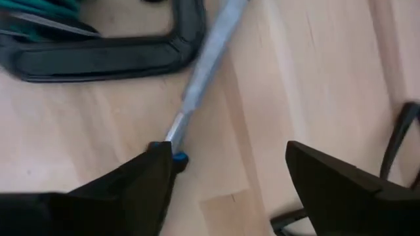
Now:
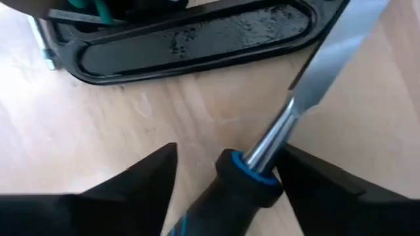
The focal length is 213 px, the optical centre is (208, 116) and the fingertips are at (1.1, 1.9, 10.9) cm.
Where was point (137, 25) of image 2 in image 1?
[61, 44]
